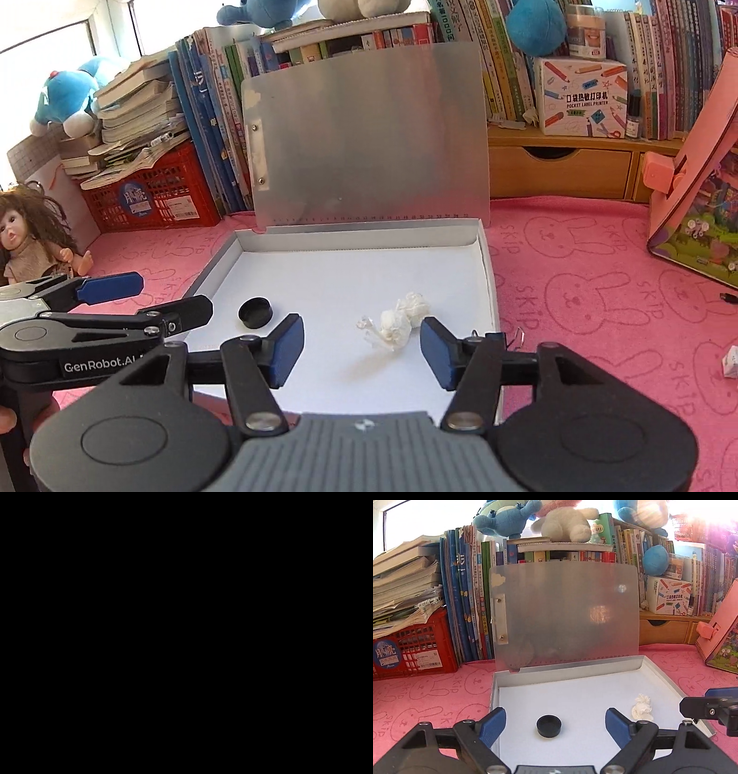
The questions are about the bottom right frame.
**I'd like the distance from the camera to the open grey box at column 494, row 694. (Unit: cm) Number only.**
29.7

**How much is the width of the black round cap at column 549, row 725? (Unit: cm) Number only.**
3.3

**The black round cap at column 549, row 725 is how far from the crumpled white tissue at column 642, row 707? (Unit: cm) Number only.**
14.0

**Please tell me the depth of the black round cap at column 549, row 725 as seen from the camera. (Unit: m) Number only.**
0.262

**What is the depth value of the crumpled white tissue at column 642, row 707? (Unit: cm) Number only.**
27.4

